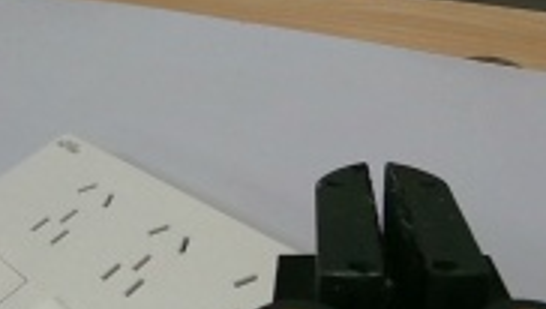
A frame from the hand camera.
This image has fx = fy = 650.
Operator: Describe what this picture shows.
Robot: A black two-fingered gripper is over a pale grey surface beside a flat white board with short dark marks, with a strip of light wood along the top.
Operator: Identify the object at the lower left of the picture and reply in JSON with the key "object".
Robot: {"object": "flat white board with short dark slots or marks"}
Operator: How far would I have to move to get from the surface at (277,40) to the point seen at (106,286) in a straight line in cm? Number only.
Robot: 20.3
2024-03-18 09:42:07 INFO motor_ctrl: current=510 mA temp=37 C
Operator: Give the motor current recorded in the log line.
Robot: 510 mA
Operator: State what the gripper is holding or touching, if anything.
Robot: Nothing visible
